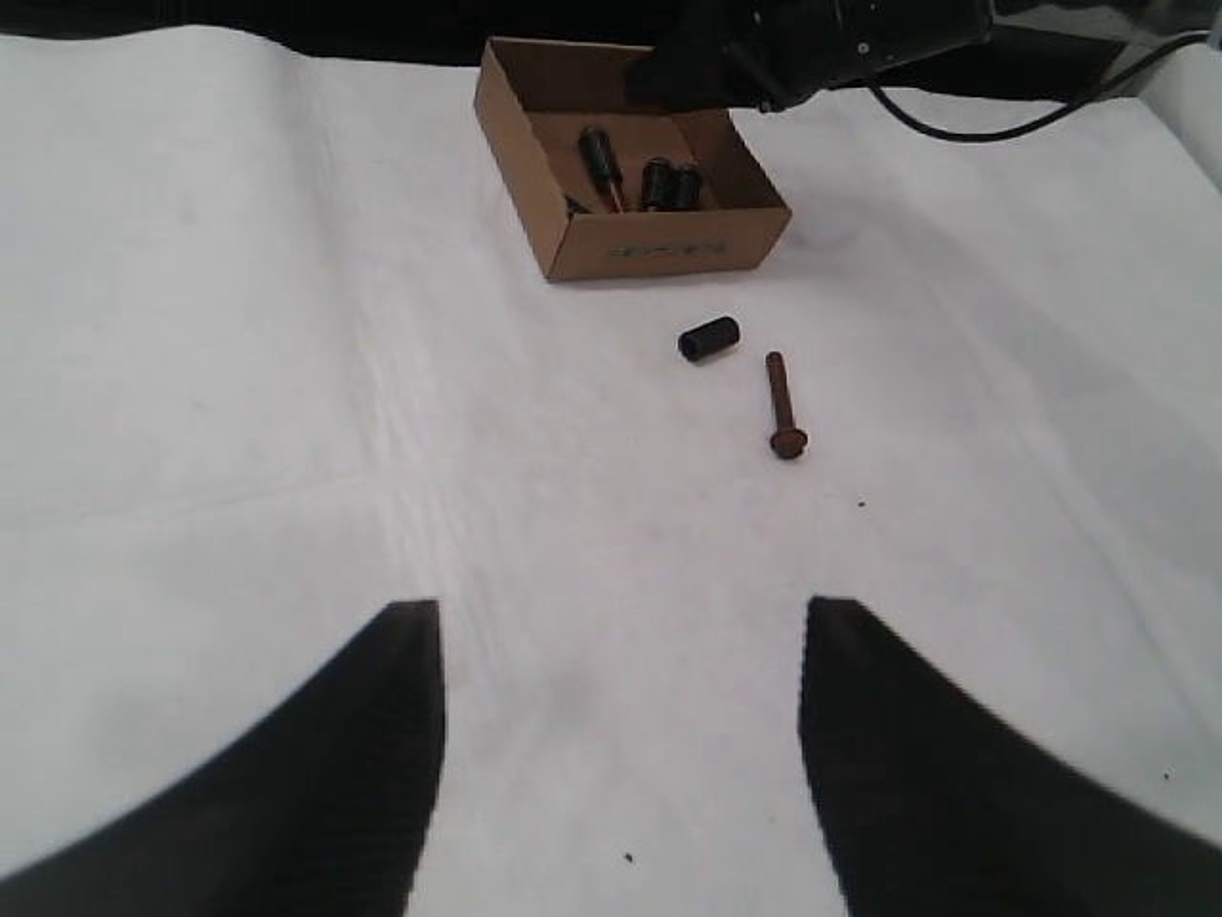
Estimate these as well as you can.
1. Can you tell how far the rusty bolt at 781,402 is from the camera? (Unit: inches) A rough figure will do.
approx. 22 inches
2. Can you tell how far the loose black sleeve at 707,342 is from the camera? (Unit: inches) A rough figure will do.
approx. 22 inches
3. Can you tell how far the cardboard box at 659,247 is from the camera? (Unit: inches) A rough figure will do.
approx. 22 inches
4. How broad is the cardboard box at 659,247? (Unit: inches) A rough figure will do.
approx. 6 inches
